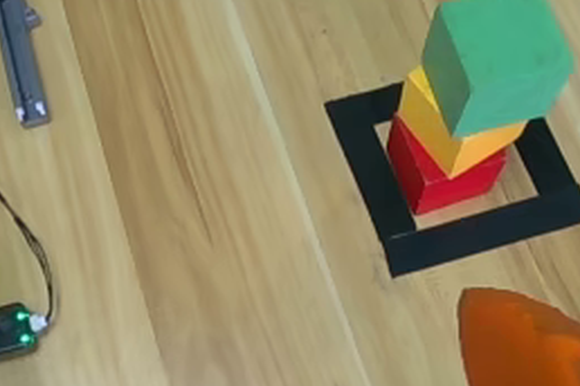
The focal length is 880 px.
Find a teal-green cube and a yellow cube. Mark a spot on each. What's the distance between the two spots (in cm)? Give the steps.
Teal-green cube: pixel (495, 50), depth ≈ 33.0 cm
Yellow cube: pixel (455, 153), depth ≈ 37.9 cm
Offset across the image ≈ 3.3 cm
Depth offset = 37.9 - 33.0 = 4.9 cm
Straight-line distance = √(offset across the image² + depth offset²) = √(3.3² + 4.9²) = 5.9 cm
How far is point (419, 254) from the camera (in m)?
0.432
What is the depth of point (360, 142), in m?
0.455
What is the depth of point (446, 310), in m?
0.422
